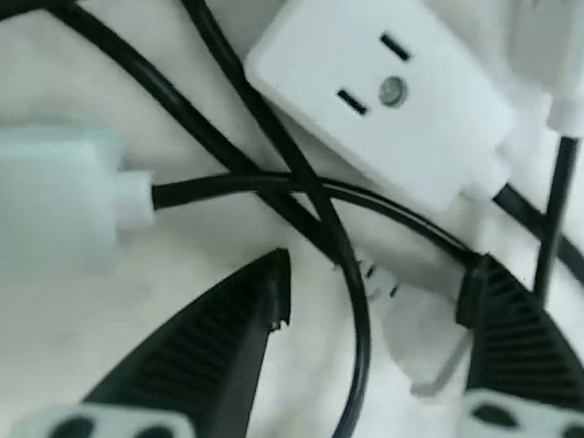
### How far should the jaws open to grab the white outlet socket at pixel (383, 87) (metres)? Use a full sentence.
Edge to edge, the white outlet socket at pixel (383, 87) spans 0.03m.

### Along whichever side is longest, how long is the white outlet socket at pixel (383, 87) (metres)? Use a full sentence.
The length of the white outlet socket at pixel (383, 87) is about 0.05m.

### what is distance of the small white plug at pixel (420, 333) to the camera
Use metres. Use a full sentence.
The camera is separated from the small white plug at pixel (420, 333) by 0.12m.

### I'd like the distance from the camera to the white outlet socket at pixel (383, 87). Use metres. Use a full sentence.
The range from the camera to the white outlet socket at pixel (383, 87) is 0.09m.

